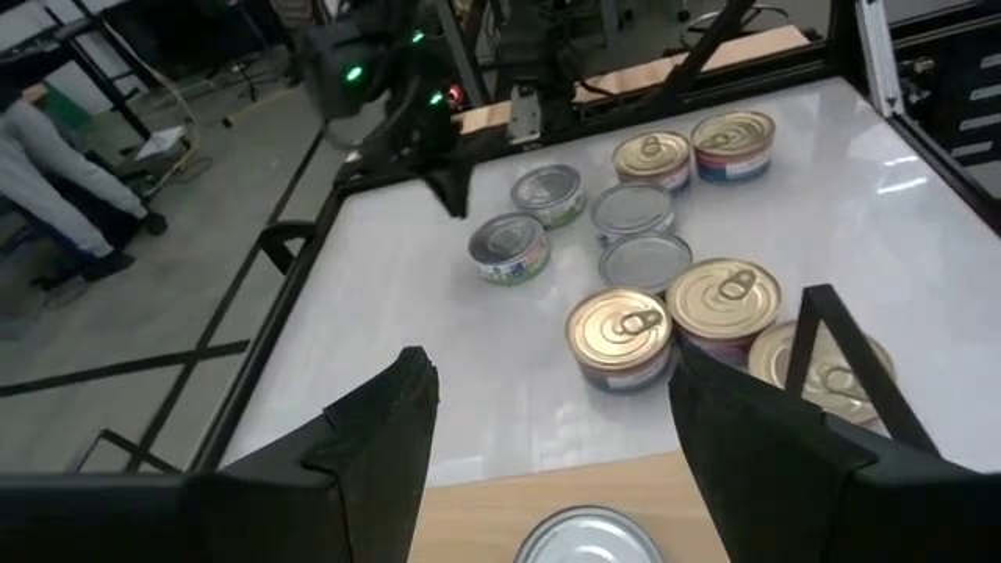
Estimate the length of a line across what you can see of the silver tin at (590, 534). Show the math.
Physical span ≈ 6.7 cm
Opposite edges: (529, 534), (646, 534)
Span in the image = 646 − 529 = 117 px
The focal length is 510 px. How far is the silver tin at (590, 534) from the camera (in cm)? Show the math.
Depth = focal length × physical span / span in the image = 510 × 6.7 / 117 = 29.2 cm
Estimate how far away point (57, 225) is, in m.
2.74
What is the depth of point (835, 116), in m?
0.60
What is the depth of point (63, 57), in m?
3.41
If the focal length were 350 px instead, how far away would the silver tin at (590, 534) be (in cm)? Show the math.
Depth = focal length × physical span / span in the image = 350 × 6.7 / 117 = 20.0 cm
